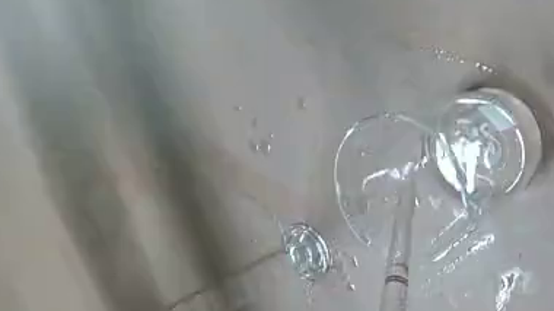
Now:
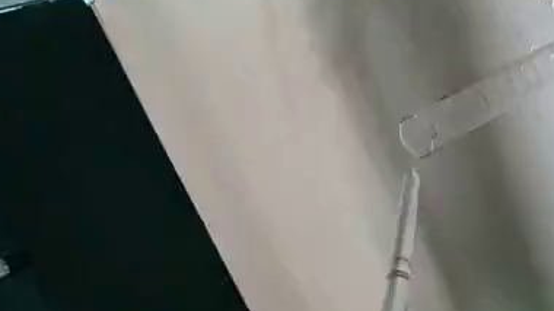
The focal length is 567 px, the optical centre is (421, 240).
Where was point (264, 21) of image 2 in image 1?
[44, 189]
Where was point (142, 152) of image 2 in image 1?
out of view
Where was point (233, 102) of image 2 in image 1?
[20, 259]
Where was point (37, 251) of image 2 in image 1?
out of view
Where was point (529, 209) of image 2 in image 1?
out of view
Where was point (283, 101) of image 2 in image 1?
[66, 264]
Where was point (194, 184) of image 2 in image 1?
out of view
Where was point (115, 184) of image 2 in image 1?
out of view
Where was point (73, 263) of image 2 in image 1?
out of view
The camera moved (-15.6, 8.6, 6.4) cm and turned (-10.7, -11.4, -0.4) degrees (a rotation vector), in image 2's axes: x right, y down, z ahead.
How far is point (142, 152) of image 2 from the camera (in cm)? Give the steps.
Same point in image 1: out of view, so can't triangulate
Estimated depth ~ 138.9 cm
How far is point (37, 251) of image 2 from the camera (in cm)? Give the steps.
Same point in image 1: out of view, so can't triangulate
Estimated depth ~ 124.6 cm
